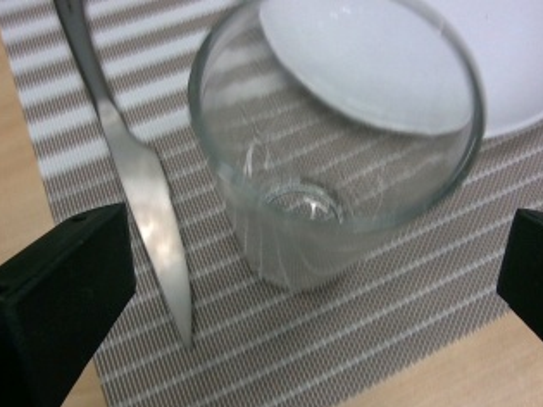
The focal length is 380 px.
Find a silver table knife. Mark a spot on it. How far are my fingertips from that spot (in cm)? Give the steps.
Where the fingertips would meet: pixel (313, 232), depth ≈ 11.4 cm
Silver table knife: pixel (137, 164), depth ≈ 18.8 cm
Forward = object depth − fingertip depth = 18.8 − 11.4 = 7.4 cm
Right of the fingertips ≈ -8.2 cm
Down from the fingertips ≈ -2.9 cm
Straight-line distance = √(forward² + right² + down²) = √(7.4² + (-8.2)² + (-2.9)²) = 11.4 cm
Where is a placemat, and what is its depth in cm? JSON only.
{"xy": [290, 352], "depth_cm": 16.5}
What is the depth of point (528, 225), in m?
0.081
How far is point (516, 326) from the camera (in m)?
0.172
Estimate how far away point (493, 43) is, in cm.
21.4
